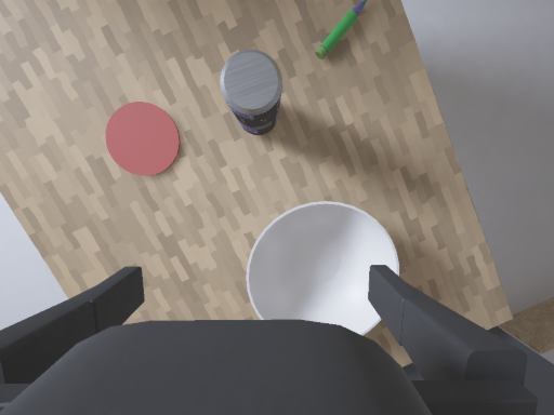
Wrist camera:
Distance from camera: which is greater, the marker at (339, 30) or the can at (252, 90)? The marker
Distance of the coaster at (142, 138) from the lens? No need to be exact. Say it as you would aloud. Thirty-four centimetres
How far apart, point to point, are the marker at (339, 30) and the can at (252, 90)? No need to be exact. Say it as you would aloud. Nineteen centimetres
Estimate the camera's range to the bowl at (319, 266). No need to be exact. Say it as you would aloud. Thirty-seven centimetres
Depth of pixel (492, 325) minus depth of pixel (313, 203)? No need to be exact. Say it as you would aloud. Ten centimetres
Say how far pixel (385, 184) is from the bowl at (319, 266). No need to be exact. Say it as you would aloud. Fifteen centimetres
